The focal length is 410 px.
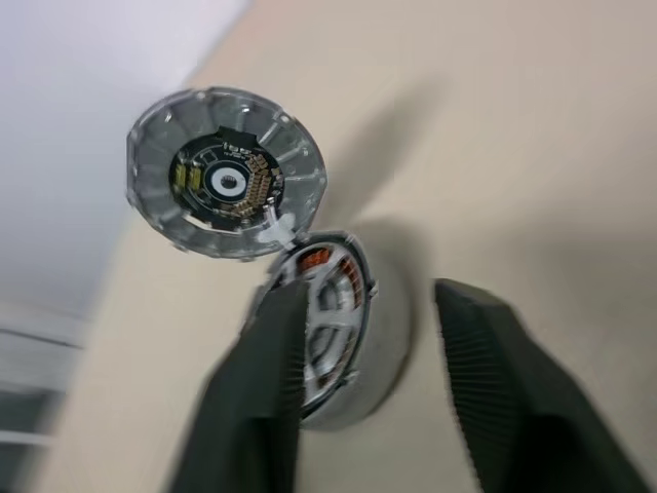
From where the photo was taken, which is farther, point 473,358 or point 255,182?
point 255,182

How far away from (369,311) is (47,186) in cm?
89.1

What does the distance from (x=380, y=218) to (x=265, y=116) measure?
0.247 feet

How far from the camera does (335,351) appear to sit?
6.29 inches

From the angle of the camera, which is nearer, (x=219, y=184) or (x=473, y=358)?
(x=473, y=358)

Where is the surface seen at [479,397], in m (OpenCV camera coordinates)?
(0.028, 0.027, 0.073)

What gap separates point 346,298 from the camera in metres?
0.168

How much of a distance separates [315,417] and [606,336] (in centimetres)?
10.3

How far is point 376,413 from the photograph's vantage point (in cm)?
16.4

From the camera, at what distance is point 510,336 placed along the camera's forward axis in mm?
69

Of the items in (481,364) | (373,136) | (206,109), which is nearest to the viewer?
(481,364)

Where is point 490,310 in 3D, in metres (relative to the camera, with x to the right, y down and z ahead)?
(0.030, 0.011, 0.074)

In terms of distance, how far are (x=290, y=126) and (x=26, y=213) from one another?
2.858ft

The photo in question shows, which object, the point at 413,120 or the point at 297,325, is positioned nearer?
the point at 297,325

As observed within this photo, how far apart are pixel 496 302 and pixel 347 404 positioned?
3.85 inches

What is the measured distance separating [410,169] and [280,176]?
63 mm

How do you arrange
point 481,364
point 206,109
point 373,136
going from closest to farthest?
point 481,364 < point 206,109 < point 373,136

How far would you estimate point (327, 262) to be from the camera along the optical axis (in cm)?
18.3

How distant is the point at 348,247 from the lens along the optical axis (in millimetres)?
176

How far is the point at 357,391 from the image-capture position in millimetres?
156

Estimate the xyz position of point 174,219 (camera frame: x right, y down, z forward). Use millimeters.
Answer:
(-74, -14, 194)

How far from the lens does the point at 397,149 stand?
21.1cm

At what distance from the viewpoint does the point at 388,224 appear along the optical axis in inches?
7.79
